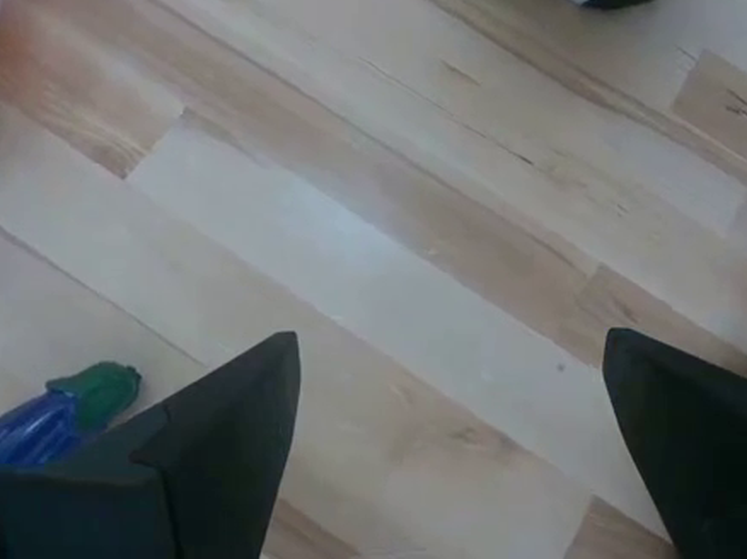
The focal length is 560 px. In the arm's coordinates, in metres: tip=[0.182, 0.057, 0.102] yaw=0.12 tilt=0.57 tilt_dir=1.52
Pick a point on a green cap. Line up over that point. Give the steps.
Green cap: pixel (104, 387)
Where the gripper would land: (393, 361)
Error right in the picture ≈ -0.107 m
Error up in the picture ≈ -0.010 m
Picture right, in the arm's axes = (cos(yaw), sin(yaw)) = (cos(0.12), sin(0.12)) = (0.993, 0.120)
Picture up, in the arm's axes = (-sin(yaw), cos(yaw)) = (-0.120, 0.993)
Move = error right × picture right + error up × picture up = -0.107 × (0.993, 0.120) + (-0.010) × (-0.120, 0.993) = (-0.105, -0.023) m
New position = tip + move = (0.182, 0.057) + (-0.105, -0.023) = (0.077, 0.034) m
Distance to move = √((-0.105)² + (-0.023)²) = 0.107 m
Lined up to begin with (within 0.02 m)? 0.107 ≥ 0.02, so no
